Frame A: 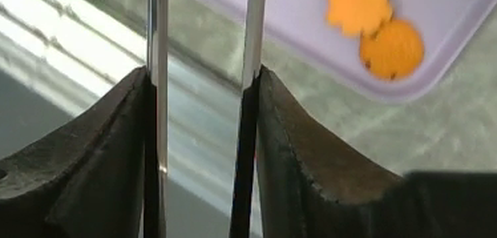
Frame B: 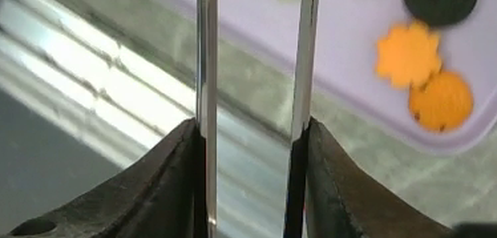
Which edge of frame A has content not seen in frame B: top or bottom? Bottom.
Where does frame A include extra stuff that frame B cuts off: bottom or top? Bottom.
